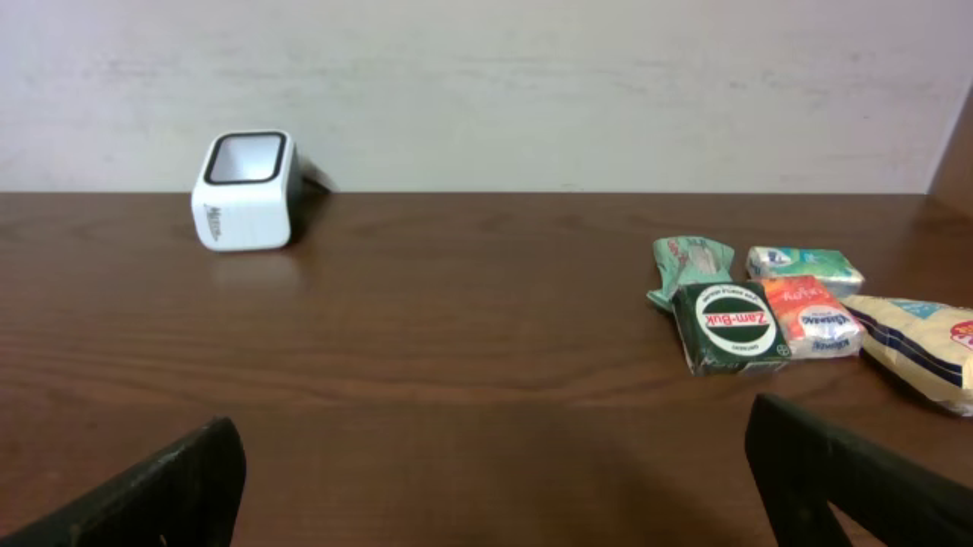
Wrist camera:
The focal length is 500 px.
Prompt: Distance-wise, which is closer to the fingertips: the teal packet at (694, 259) or the dark green Zam-Buk pack at (732, 333)?
A. the teal packet
B. the dark green Zam-Buk pack
Response: B

Prompt: how far r the fingers from the yellow-white pouch at (917, 331)
A. 20.3 centimetres
B. 34.7 centimetres
Response: B

